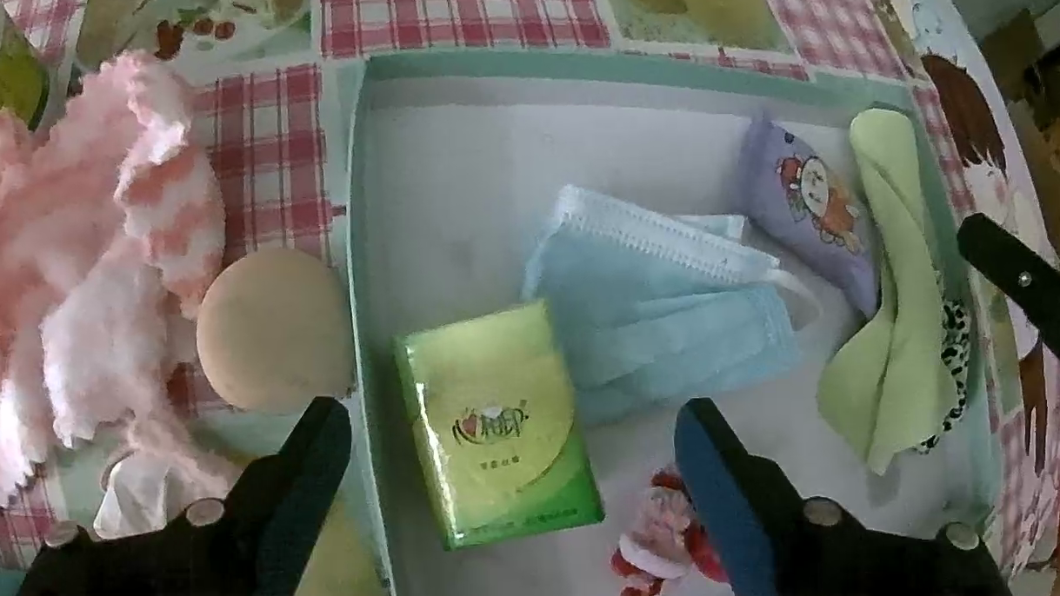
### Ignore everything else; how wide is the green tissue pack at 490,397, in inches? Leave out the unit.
1.7

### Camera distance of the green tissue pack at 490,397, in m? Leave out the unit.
0.136

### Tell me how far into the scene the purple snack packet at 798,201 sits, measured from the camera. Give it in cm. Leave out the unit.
18.9

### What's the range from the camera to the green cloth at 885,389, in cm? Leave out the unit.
19.1

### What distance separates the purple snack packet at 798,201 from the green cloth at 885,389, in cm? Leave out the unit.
9.7

